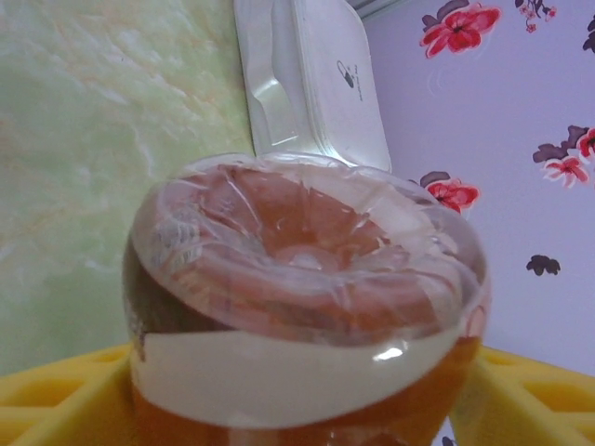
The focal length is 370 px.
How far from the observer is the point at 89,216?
245 millimetres

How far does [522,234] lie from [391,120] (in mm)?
282

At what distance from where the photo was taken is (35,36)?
0.24 meters

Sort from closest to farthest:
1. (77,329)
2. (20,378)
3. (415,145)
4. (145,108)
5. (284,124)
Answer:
(20,378), (77,329), (145,108), (284,124), (415,145)

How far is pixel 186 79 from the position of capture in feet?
1.14

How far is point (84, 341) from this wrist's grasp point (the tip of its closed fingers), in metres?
0.20

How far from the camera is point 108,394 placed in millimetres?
69

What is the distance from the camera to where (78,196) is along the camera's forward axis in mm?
241

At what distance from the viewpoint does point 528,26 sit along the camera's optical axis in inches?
21.11

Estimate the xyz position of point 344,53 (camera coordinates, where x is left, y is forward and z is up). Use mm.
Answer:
(-60, 463, 216)

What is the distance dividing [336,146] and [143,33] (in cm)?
20.4

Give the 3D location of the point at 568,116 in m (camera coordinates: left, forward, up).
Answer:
(-0.389, 0.519, 0.152)

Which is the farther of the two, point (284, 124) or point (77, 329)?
point (284, 124)

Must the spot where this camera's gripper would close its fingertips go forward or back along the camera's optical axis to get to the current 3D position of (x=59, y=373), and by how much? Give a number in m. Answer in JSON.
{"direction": "back", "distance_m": 0.023}

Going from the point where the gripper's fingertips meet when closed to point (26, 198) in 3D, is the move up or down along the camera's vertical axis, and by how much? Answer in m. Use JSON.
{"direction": "up", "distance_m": 0.044}

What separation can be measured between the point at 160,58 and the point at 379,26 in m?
0.47

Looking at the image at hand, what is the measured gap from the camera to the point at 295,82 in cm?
37.4

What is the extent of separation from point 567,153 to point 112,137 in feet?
1.93

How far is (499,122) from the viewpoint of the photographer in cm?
56.3

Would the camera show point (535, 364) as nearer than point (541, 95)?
Yes

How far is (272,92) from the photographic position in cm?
38.2

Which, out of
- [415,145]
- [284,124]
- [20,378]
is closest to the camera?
[20,378]

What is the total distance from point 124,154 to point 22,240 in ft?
0.31

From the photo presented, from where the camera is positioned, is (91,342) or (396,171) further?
(396,171)

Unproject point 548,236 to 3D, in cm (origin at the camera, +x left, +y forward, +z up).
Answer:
(-37.5, 54.0, -2.1)

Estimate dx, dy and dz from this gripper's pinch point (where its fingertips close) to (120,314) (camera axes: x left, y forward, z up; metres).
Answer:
(0.123, 0.155, -0.034)
